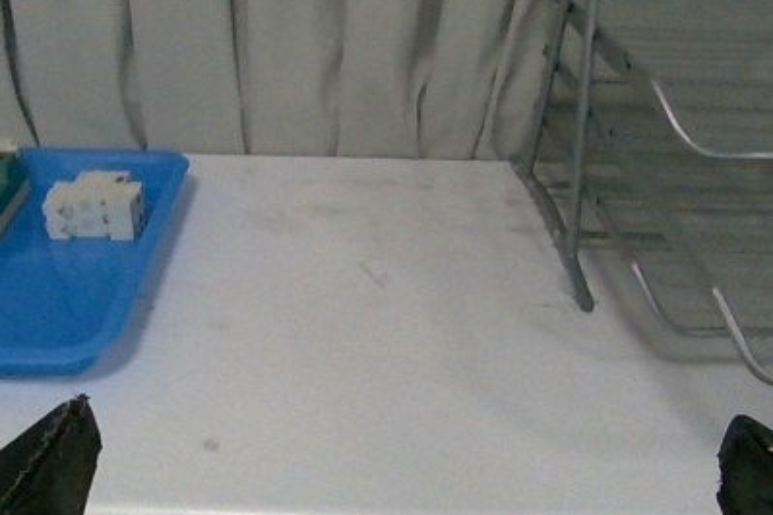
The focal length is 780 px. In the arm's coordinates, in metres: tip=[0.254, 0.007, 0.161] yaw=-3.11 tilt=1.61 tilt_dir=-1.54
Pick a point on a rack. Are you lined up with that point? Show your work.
Rack: at (677, 121)
Where the gripper would land, going straight down: below the picture
Error right in the picture ≈ 0.204 m
Error up in the picture ≈ 0.362 m
Picture right, in the arm's axes = (cos(yaw), sin(yaw)) = (cos(-3.11), sin(-3.11)) = (-1.000, -0.032)
Picture up, in the arm's axes = (-sin(yaw), cos(yaw)) = (0.032, -1.000)
Move = error right · picture right + error up · picture up = 0.204 · (-1.000, -0.032) + 0.362 · (0.032, -1.000) = (-0.192, -0.369) m
New position = tip + move = (0.254, 0.007) + (-0.192, -0.369) = (0.062, -0.362) m
Distance to move = √((-0.192)² + (-0.369)²) = 0.416 m
Lined up (within 0.02 m)? 0.416 ≥ 0.02, so no
